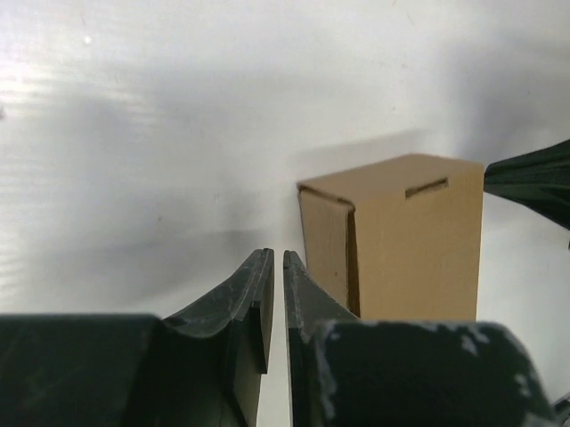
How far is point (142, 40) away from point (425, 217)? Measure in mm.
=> Roughly 149 mm in a straight line.
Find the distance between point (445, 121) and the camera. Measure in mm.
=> Depth: 241 mm.
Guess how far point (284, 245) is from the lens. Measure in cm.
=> 20.0 cm.
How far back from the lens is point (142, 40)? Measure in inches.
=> 5.7 in or so.
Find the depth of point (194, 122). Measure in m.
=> Maybe 0.161 m.
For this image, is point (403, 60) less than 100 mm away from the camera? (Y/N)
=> N
